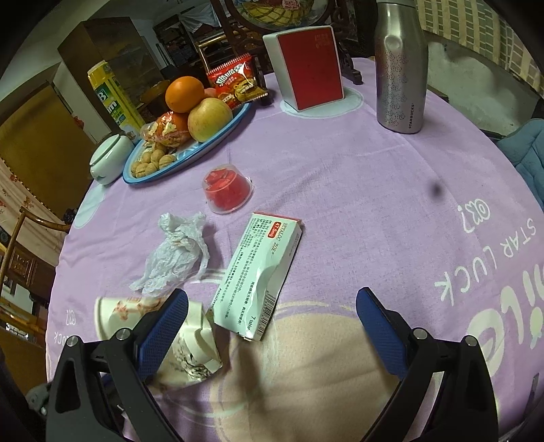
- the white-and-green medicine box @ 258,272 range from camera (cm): 15.3
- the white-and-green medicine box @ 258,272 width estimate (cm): 4.7
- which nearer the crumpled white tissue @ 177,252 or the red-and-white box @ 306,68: crumpled white tissue
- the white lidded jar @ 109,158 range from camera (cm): 36.1
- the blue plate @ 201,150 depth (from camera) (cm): 28.5
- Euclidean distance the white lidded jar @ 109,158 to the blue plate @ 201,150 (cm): 29.5
